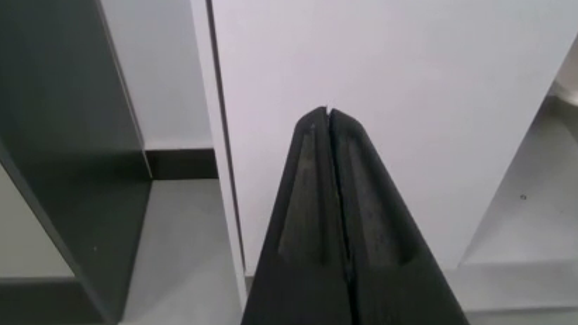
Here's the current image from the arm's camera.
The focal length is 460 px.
From the camera, how far is the grey floor at (180, 251) in inches? A rough figure will do.
=> The distance from the camera to the grey floor at (180, 251) is 28 inches.
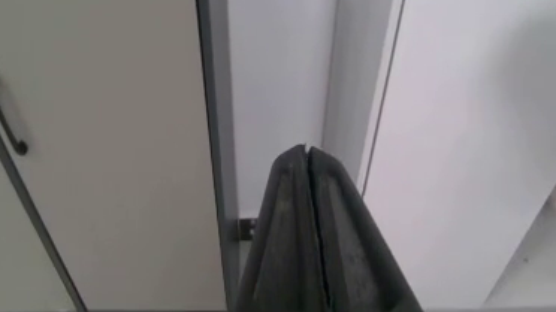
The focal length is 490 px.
From the camera, how far is point (452, 27) in inches? A rough figure will do.
=> The distance from the camera to point (452, 27) is 19 inches.
